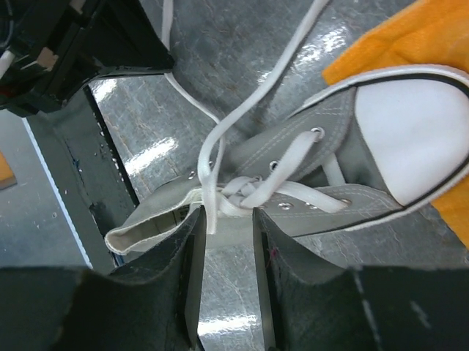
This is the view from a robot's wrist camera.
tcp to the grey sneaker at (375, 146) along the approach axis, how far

2.8 centimeters

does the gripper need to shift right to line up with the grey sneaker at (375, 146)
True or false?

true

